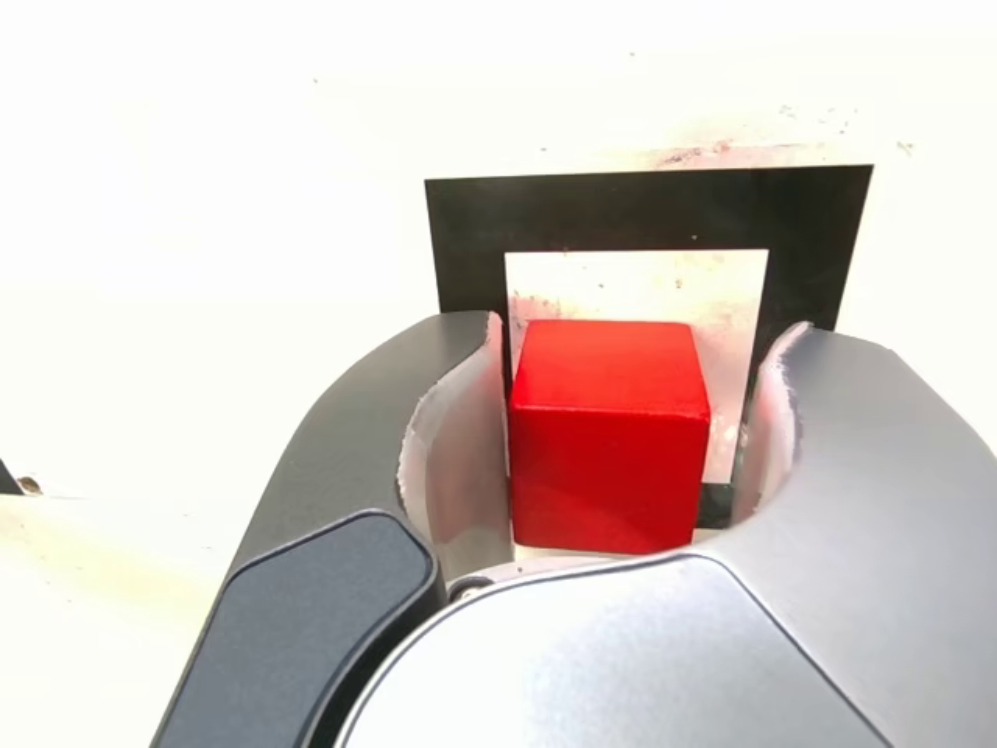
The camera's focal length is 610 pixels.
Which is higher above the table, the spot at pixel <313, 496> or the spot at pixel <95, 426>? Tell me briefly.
The spot at pixel <313, 496> is higher.
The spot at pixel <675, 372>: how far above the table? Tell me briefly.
It's 0.03 m up.
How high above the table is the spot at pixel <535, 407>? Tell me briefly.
Its height is 0.04 m.
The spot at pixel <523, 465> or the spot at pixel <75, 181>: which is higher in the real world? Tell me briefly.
The spot at pixel <523, 465> is higher.
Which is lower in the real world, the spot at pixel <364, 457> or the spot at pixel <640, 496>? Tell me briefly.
It's the spot at pixel <640, 496>.
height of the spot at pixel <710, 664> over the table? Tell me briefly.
It's 0.11 m up.
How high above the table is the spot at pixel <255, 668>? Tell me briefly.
It's 0.11 m up.
